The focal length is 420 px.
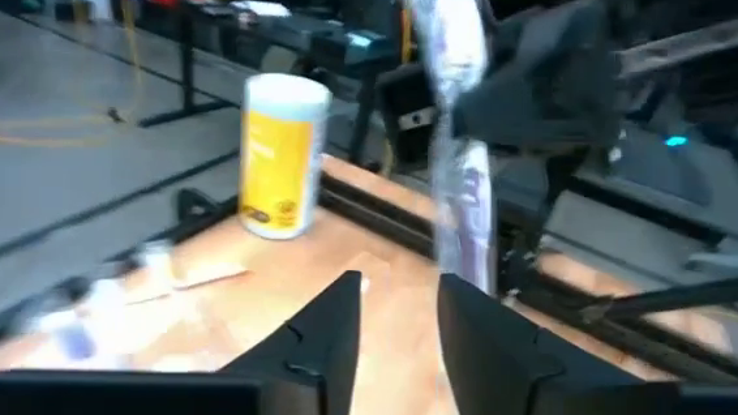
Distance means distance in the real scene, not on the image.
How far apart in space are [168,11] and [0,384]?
267.4 cm

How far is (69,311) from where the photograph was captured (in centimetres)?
44.5

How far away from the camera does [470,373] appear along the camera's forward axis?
0.081 metres

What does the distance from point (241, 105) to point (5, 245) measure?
6.707 ft

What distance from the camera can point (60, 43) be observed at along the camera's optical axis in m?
3.671

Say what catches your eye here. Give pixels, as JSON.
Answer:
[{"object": "wrapper", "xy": [460, 174]}]

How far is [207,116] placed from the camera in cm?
300.6

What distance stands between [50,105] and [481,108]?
3.347 metres

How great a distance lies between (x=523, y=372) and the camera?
0.060m

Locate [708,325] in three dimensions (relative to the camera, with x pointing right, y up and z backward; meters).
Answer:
(0.510, -0.177, -0.636)

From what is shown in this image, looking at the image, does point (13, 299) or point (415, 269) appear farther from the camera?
point (13, 299)

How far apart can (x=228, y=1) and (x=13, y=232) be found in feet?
5.240

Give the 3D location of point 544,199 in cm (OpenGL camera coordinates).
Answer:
(22.1, 1.0, -53.6)

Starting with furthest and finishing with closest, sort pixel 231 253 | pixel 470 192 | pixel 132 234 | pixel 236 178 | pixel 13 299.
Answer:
pixel 236 178 > pixel 132 234 > pixel 13 299 > pixel 231 253 > pixel 470 192

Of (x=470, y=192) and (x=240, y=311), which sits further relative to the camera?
(x=240, y=311)

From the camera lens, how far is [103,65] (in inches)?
134.81

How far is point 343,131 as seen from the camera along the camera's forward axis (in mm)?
3021

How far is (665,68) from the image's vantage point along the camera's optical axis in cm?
17.6
